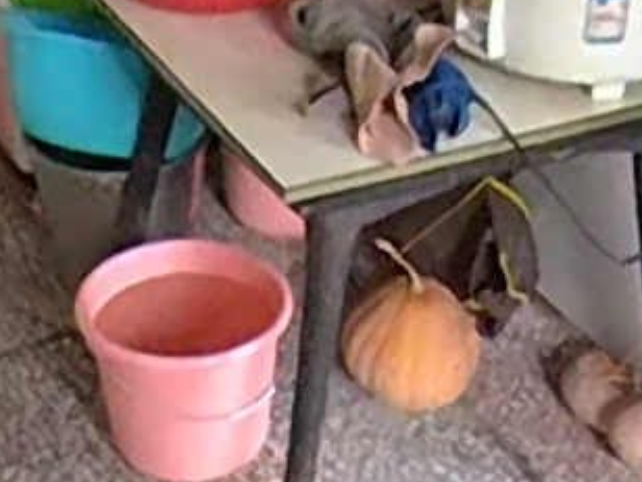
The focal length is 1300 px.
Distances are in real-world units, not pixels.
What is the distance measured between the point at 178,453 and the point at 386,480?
0.31m

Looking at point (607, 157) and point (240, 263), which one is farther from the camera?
point (240, 263)

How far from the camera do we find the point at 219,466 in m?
1.91

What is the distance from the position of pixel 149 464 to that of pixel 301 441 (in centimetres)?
33.0

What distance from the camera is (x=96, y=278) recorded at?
190.2 centimetres

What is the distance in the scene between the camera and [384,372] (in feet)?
6.71

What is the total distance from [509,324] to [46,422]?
76.7 cm

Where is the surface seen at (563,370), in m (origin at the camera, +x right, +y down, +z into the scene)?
(0.406, 0.216, 2.146)

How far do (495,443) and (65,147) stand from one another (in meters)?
0.84

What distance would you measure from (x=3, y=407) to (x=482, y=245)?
807 mm

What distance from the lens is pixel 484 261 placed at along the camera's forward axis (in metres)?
2.11

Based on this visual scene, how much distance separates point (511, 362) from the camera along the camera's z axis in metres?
2.16

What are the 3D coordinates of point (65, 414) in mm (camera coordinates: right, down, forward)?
(-404, 275, 2065)

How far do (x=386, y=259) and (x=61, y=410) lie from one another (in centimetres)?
57.1

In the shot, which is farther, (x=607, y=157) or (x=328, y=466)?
(x=328, y=466)

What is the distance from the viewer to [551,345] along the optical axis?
2215 millimetres

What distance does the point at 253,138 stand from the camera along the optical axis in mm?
1554

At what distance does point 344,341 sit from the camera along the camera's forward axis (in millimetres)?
2092

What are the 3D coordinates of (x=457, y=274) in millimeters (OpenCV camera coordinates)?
(222, 54, 2107)

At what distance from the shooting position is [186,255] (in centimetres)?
188.7
